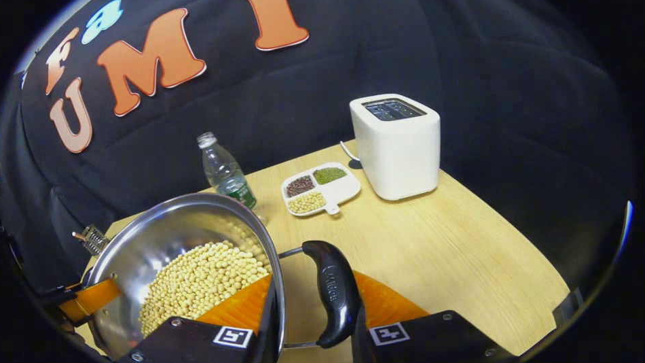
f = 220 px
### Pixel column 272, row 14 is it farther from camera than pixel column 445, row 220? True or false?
True.

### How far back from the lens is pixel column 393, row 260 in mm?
~279 mm.

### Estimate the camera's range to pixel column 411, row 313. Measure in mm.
~76 mm.

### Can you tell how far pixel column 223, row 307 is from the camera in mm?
~82 mm.

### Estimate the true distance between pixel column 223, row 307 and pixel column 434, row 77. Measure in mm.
~860 mm.

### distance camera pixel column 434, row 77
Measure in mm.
~622 mm.

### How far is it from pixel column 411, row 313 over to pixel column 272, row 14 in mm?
~721 mm.

